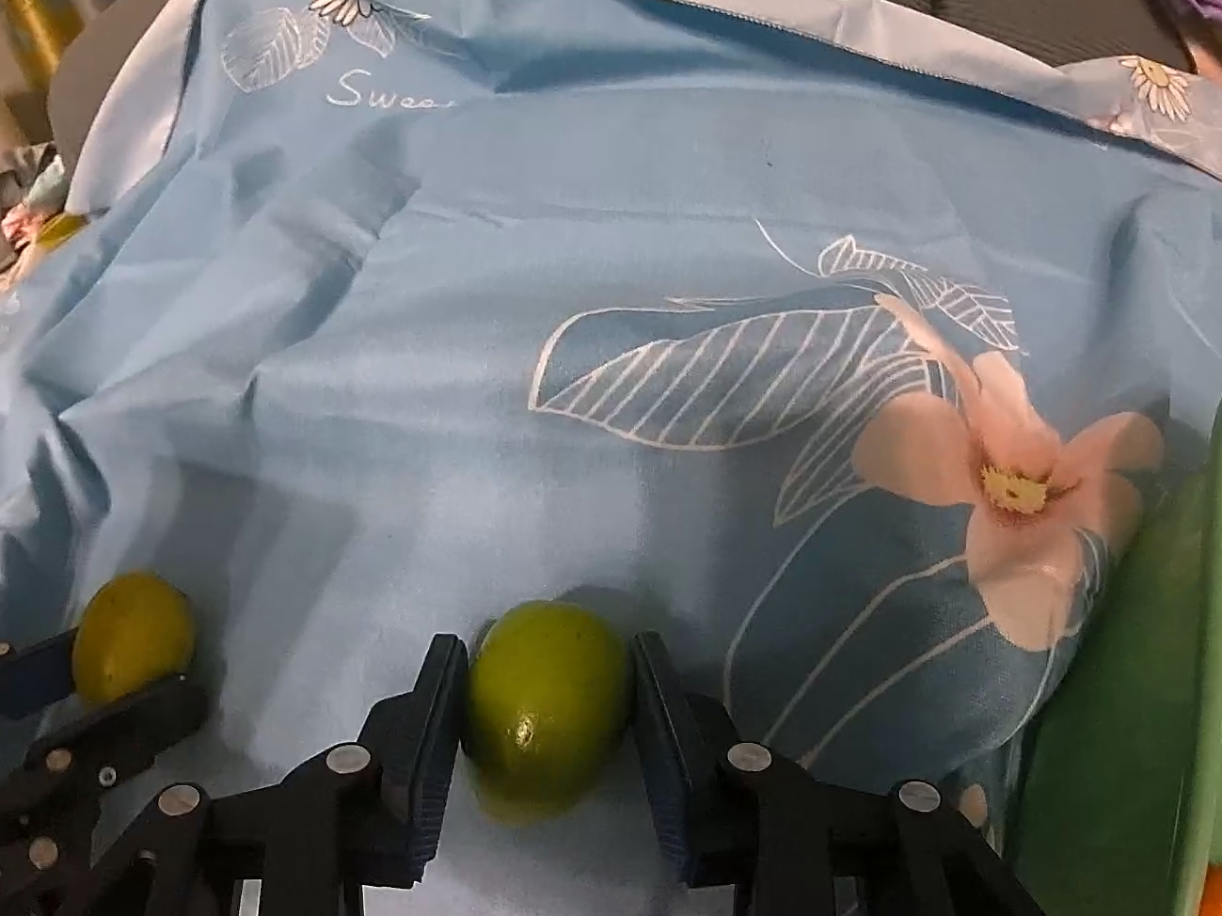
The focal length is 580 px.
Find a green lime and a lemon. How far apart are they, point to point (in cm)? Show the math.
Green lime: at (547, 708), depth: about 9.7 cm
Lemon: at (132, 632), depth: about 12.1 cm
Offset in the image plane: about 10.9 cm
Depth offset = 12.1 - 9.7 = 2.4 cm
Distance = sqrt(offset in the image plane^2 + depth offset^2) = sqrt(10.9^2 + 2.4^2) = 11.2 cm
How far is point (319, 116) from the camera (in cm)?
30.2
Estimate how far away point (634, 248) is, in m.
0.19
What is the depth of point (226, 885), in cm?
6.2
